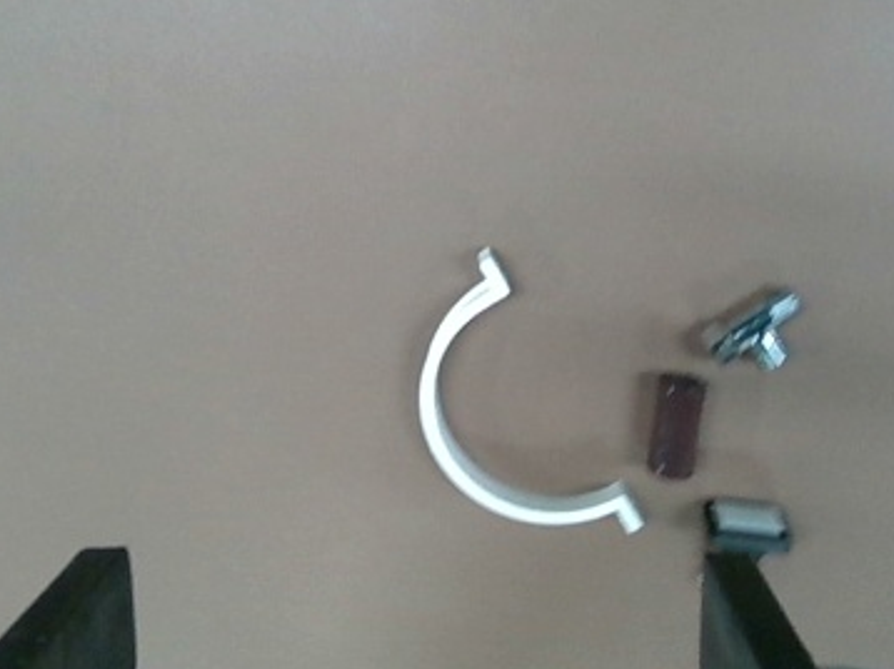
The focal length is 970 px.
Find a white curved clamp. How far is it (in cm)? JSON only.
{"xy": [505, 500], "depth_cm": 61.8}
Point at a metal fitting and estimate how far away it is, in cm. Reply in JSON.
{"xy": [750, 333], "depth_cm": 58.1}
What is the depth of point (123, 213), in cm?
60.4
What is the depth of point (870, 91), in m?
0.566
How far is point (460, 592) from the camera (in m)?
0.647
